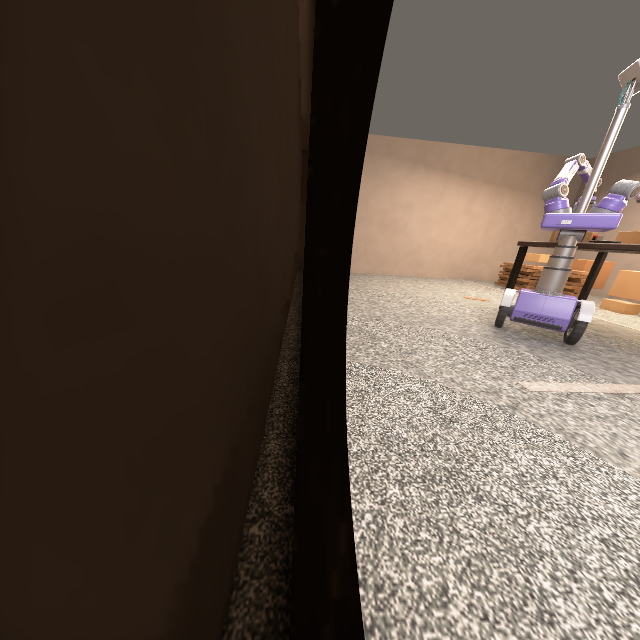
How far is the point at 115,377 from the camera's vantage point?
149 millimetres

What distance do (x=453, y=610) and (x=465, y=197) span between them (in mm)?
5742

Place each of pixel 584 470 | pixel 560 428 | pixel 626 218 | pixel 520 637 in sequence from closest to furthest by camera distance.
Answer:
pixel 520 637
pixel 584 470
pixel 560 428
pixel 626 218

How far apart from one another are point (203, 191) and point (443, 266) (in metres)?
5.642

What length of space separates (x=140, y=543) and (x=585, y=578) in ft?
2.955

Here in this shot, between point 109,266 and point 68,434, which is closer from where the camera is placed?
point 68,434

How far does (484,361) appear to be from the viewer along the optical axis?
148.6 centimetres

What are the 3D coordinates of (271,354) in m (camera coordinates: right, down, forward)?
(-0.201, 0.143, 0.969)

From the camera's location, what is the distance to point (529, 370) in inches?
55.69

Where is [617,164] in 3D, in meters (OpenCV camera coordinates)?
(5.245, -2.741, 4.116)

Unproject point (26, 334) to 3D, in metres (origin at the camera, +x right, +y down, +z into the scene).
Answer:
(-0.125, 0.006, 0.099)

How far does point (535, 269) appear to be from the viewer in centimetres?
393.7

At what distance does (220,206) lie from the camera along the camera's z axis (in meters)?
0.318

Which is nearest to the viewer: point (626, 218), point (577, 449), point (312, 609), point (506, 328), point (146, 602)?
point (312, 609)

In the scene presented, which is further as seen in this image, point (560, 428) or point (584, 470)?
point (560, 428)

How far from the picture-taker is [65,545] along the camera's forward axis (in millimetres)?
121

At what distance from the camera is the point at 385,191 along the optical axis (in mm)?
4486

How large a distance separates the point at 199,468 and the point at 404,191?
17.380ft

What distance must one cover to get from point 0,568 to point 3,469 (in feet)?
0.132

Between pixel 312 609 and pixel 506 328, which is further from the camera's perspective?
pixel 506 328

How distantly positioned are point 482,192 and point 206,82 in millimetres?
5910

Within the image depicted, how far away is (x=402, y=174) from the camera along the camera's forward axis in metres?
4.406

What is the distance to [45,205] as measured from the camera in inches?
4.11
